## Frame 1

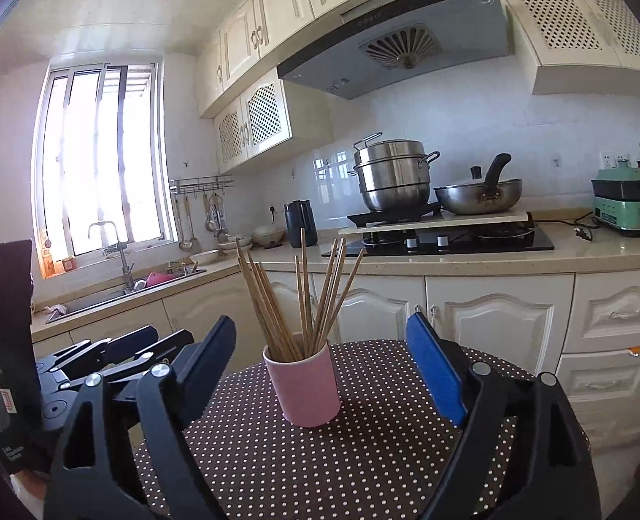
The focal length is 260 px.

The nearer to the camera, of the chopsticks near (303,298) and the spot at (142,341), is the spot at (142,341).
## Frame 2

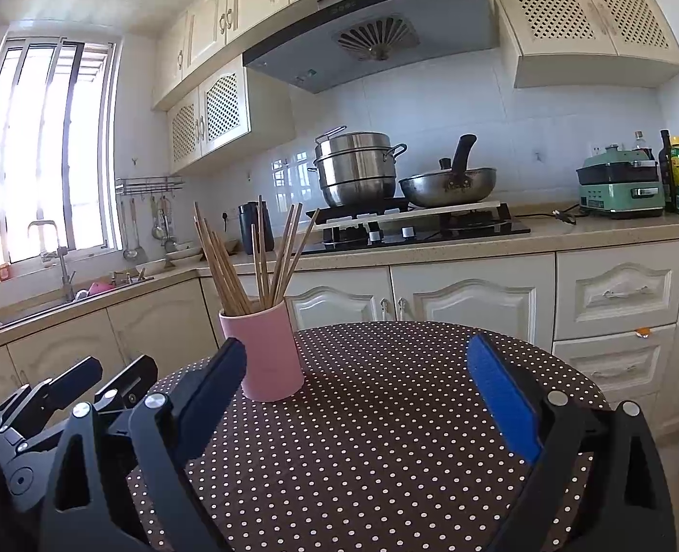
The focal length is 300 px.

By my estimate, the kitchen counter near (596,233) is 0.467 m from the camera.
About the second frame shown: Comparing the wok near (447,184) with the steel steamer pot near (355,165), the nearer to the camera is the wok.
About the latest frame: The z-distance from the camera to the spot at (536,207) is 0.975 m.
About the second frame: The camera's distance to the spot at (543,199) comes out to 0.960 m.
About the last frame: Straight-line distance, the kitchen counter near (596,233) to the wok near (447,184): 0.428 m.
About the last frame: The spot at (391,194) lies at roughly 0.993 m from the camera.
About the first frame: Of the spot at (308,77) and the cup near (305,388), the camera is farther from the spot at (308,77).
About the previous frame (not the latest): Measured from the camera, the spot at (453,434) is 0.223 m away.
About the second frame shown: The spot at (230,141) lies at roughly 1.242 m from the camera.
